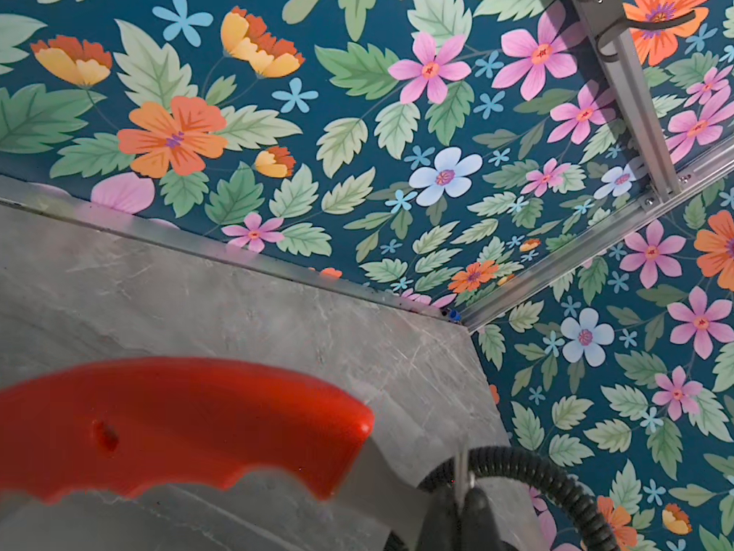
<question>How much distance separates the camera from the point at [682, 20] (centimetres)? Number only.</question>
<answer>32.7</answer>
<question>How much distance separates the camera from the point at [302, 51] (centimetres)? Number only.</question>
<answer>37.4</answer>
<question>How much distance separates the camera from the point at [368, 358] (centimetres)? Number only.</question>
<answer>57.7</answer>
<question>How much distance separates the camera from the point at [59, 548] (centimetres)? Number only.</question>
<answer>30.4</answer>
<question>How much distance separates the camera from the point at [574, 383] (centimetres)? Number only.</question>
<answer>75.5</answer>
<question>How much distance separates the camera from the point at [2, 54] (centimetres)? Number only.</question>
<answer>33.2</answer>
